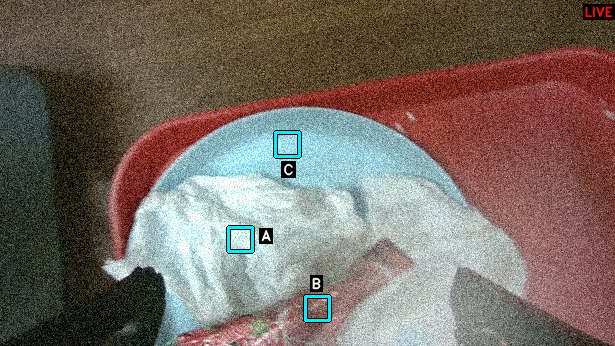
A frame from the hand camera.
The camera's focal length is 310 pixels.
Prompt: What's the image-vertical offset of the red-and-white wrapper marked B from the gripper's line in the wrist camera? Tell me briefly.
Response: Around 1.5 in down, I think.

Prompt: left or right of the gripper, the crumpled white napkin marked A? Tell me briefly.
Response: Hmm, left.

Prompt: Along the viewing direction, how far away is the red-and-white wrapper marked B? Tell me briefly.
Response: About 5.3 in.

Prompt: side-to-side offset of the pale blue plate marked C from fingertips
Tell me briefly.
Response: 0.4 in to the left to line up with the pale blue plate marked C.

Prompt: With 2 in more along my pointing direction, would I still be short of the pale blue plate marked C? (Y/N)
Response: Y.

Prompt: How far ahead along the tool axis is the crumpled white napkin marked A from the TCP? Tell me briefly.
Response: 2.4 in forward.

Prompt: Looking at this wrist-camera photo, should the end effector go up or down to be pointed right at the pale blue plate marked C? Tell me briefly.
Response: Up.

